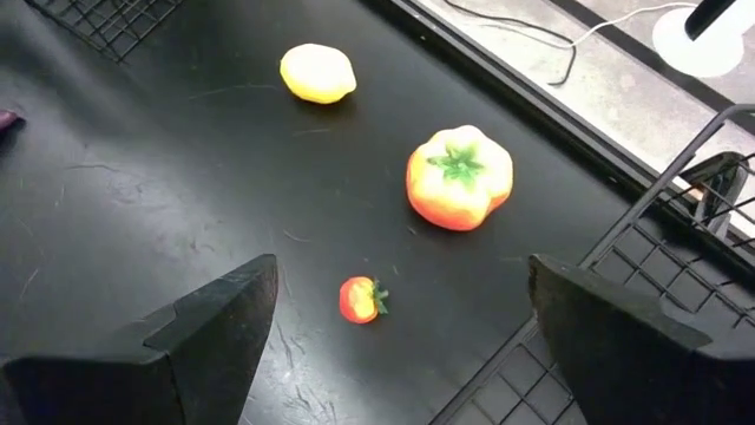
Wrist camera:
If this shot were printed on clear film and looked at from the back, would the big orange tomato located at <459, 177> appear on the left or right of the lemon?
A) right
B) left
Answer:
B
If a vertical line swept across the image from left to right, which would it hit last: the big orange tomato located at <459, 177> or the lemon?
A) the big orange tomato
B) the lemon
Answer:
A
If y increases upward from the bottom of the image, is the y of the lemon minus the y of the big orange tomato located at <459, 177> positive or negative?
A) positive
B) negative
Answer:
A
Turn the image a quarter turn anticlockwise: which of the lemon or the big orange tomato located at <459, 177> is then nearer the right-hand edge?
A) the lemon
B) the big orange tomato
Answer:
B
